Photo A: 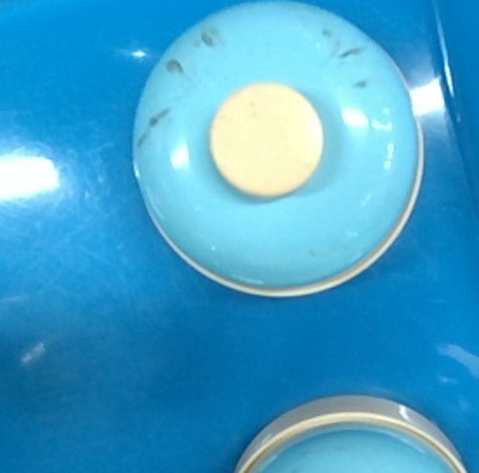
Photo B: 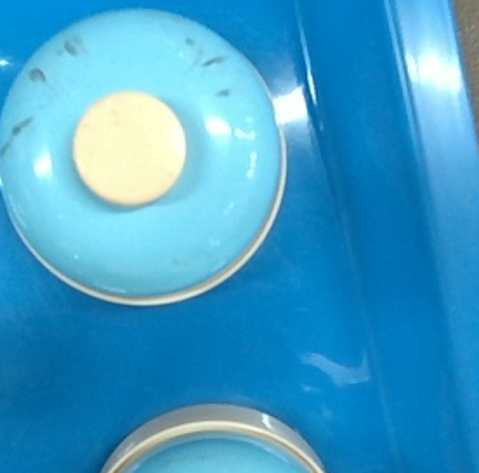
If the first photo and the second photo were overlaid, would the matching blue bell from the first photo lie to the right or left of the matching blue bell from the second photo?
right

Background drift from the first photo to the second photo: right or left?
left

